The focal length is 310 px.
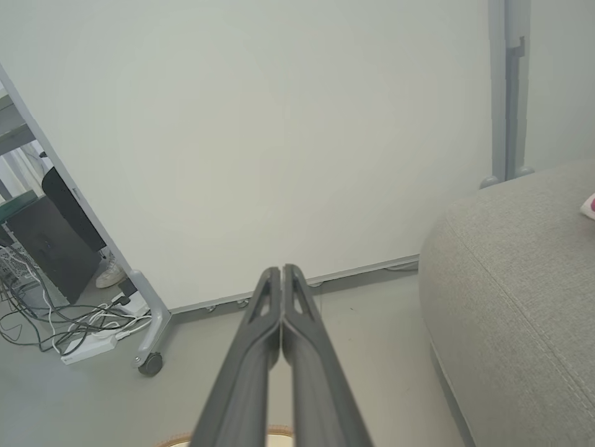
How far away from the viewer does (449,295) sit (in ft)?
1.26

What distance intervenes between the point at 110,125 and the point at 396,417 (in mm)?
802

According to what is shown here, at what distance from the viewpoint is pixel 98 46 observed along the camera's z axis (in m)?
0.55

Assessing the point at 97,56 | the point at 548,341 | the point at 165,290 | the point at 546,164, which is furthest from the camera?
the point at 165,290

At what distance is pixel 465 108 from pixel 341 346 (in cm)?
56.9

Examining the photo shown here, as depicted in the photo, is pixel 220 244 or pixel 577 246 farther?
pixel 220 244

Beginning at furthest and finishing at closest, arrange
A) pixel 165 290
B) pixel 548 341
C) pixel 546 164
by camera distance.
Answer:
pixel 165 290
pixel 546 164
pixel 548 341

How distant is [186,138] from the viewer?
0.65 meters

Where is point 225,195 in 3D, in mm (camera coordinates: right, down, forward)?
(-175, -67, 722)

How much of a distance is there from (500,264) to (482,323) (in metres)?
0.06

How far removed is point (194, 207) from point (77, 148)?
294 millimetres

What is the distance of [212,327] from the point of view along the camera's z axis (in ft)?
2.90

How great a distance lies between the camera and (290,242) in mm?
786

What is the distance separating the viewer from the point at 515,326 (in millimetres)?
268

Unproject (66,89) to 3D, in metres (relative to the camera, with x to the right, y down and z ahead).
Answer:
(-0.481, -0.279, 0.588)

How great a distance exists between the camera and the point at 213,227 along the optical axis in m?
0.76

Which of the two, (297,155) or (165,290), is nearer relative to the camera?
(297,155)

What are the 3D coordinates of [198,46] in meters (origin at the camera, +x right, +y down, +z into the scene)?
(-0.190, -0.338, 0.561)

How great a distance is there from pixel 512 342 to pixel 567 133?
62.2cm

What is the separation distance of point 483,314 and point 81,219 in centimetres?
144.6

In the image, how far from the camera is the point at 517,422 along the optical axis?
0.833 feet

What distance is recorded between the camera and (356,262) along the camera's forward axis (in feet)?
2.67

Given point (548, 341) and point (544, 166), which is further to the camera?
point (544, 166)
